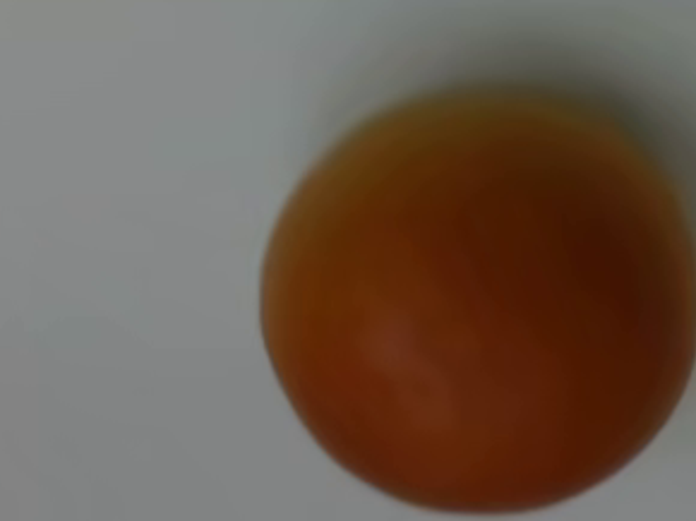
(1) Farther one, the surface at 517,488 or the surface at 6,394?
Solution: the surface at 6,394
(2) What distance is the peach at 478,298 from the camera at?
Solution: approx. 0.188 m
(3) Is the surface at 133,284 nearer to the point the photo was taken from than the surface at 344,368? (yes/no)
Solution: no
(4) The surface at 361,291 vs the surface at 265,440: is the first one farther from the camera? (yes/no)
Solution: no
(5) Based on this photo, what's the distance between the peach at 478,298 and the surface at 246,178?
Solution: approx. 0.073 m
